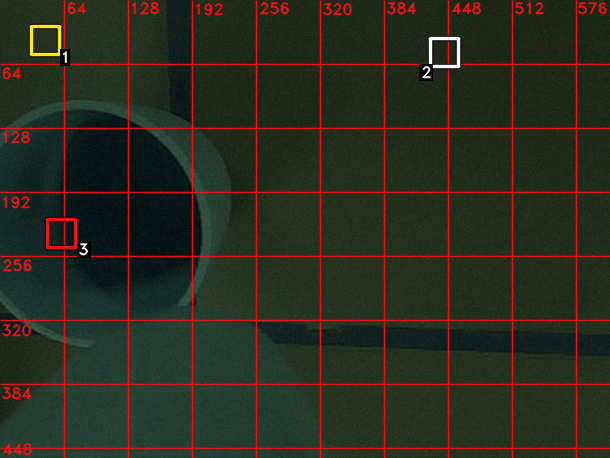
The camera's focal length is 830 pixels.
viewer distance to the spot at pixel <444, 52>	34.0 cm
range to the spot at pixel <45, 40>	35.4 cm
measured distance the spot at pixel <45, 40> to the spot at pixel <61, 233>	9.5 cm
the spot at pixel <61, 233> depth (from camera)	30.9 cm
